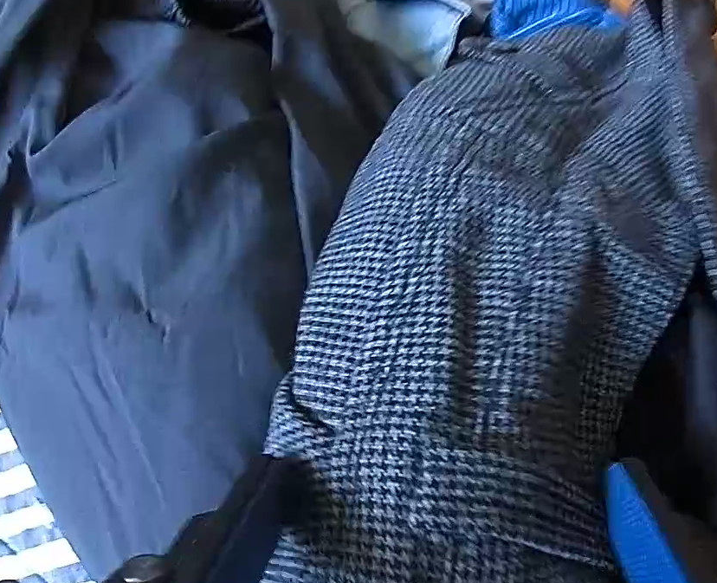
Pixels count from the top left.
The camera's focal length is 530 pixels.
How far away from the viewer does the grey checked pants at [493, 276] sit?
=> That's 118 millimetres.
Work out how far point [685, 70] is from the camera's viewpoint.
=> Around 147 millimetres.
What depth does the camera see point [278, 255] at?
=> It's 168 millimetres away.
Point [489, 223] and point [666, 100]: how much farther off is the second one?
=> 23 millimetres.
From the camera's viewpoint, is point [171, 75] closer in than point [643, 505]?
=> no
